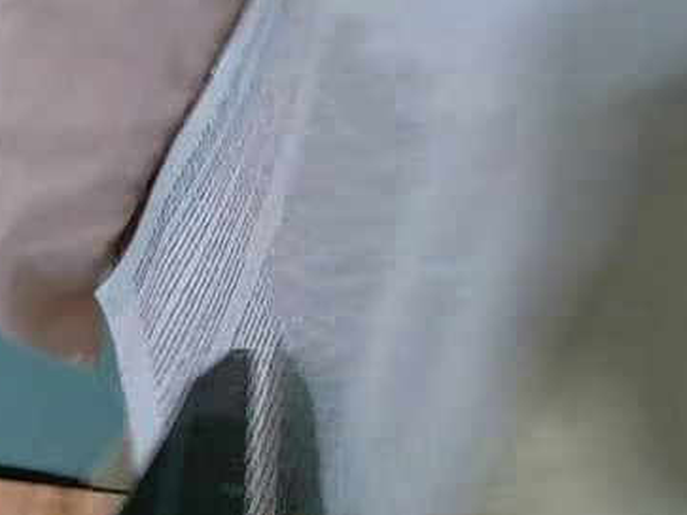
* **larger camera distance the point at <17, 48> or the point at <205, 283>:** point at <17, 48>
* **larger camera distance the point at <88, 142> or the point at <235, 205>:** point at <88, 142>
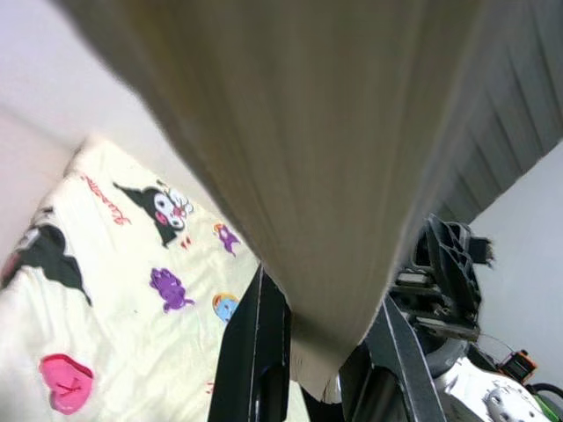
* **larger camera distance the point at <208, 242> or the point at <193, 325>:** point at <208, 242>
* **larger camera distance the point at <275, 40> or the point at <23, 313>:** point at <23, 313>
